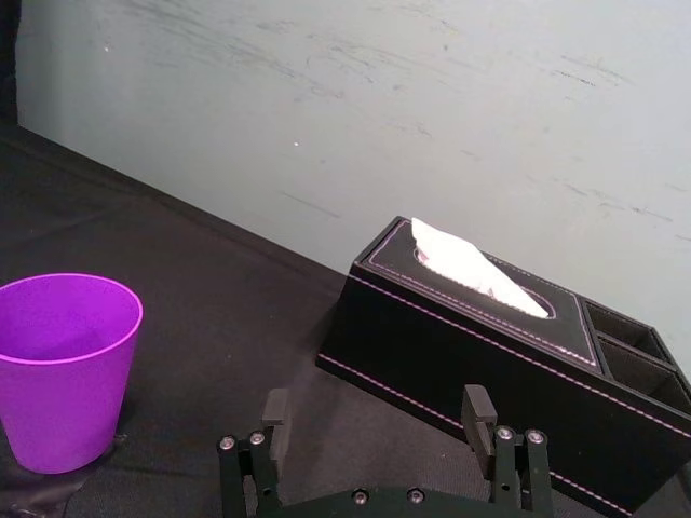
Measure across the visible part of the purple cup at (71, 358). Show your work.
Physical size ≈ 9.5 cm
Opposite edges: (71, 273), (71, 469)
Size in the image = 469 - 273 = 196 px
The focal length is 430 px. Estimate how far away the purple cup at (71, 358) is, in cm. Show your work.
Distance = focal length × physical size / size in the image = 430 × 9.5 / 196 = 20.8 cm
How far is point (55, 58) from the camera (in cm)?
79.1
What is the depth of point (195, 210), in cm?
47.5
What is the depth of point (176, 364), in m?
0.286
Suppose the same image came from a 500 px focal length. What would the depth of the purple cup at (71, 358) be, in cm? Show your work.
Distance = focal length × physical size / size in the image = 500 × 9.5 / 196 = 24.2 cm
